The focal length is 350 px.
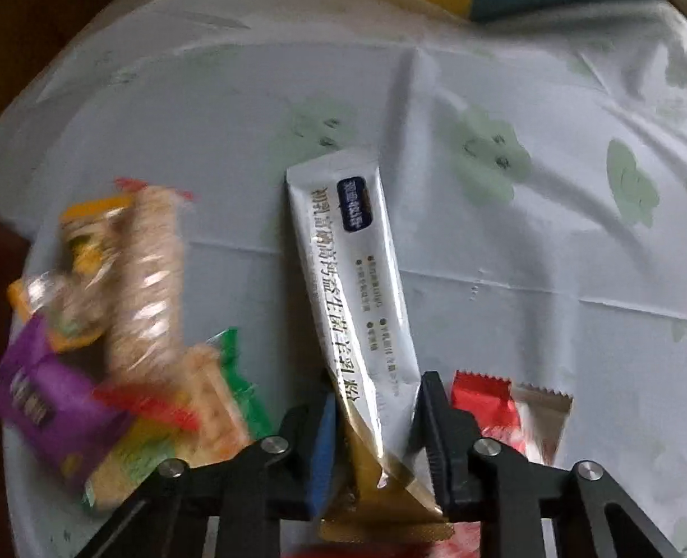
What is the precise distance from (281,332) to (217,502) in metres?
0.08

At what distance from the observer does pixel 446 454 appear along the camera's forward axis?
0.242ft

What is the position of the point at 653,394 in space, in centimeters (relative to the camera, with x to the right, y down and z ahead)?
(14.7, 5.5, 10.8)

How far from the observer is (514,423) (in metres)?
0.11

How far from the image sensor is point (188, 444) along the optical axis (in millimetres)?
108

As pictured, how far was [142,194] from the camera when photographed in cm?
13.3

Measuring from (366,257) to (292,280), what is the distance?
4.1cm

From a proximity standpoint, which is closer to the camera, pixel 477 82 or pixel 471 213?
pixel 471 213

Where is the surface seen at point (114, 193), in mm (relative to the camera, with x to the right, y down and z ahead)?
(-144, -53, 176)

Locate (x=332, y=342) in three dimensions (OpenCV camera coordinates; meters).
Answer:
(-0.004, 0.020, 0.109)

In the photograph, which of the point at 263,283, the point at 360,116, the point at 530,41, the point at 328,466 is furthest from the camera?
the point at 530,41

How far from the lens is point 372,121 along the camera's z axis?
0.17 m

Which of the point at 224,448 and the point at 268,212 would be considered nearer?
the point at 224,448

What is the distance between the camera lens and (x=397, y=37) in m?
0.44

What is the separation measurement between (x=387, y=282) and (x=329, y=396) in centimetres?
4.2

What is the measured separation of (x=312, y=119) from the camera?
17.8 cm

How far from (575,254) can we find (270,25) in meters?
0.45

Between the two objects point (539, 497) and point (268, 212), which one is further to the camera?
point (268, 212)

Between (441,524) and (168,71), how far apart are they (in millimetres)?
332

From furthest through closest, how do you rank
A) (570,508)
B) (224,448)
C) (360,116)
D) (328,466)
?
(360,116) > (224,448) > (328,466) > (570,508)

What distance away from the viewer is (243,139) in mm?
178

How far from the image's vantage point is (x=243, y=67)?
0.20 meters

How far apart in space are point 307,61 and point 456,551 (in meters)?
0.28
